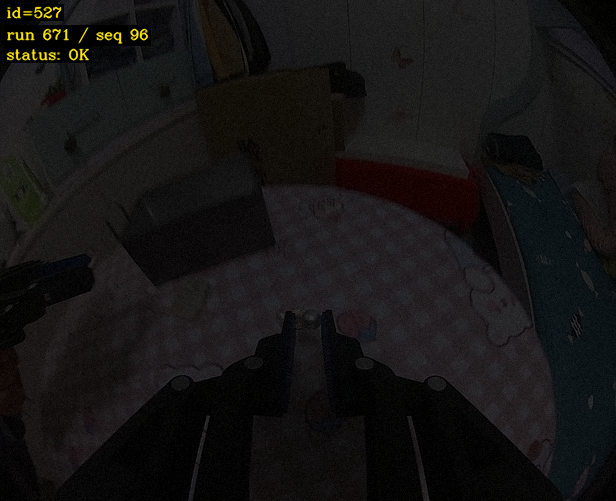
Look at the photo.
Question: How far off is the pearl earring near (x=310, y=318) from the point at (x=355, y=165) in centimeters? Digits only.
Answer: 110.6

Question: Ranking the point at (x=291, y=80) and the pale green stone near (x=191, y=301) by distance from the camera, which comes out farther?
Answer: point at (x=291, y=80)

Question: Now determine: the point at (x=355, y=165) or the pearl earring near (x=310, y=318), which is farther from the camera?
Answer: point at (x=355, y=165)

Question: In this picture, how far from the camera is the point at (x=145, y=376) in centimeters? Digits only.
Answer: 15.1

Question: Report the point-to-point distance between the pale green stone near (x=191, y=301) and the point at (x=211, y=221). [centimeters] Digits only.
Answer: 7.5

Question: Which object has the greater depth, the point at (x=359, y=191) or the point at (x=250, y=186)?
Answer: point at (x=359, y=191)

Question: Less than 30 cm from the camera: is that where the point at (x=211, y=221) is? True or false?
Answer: true

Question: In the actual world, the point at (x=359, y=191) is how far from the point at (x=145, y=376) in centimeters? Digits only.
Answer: 121.3

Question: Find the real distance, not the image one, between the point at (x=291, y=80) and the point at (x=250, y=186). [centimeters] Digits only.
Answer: 53.2

